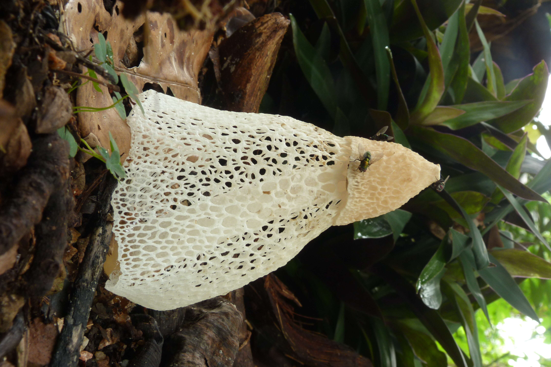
**Question:** I'm curious how long the bridal veil stinkhorn mushroom is. (Unit: centimetres) Number only.
**Answer:** 13.2

**Question:** gripper aperture needed for the pointed leaf blade at (507,288) (centimetres)? Number only.
**Answer:** 1.4

**Question:** which one is more distant the pointed leaf blade at (507,288) or the bridal veil stinkhorn mushroom
**Answer:** pointed leaf blade

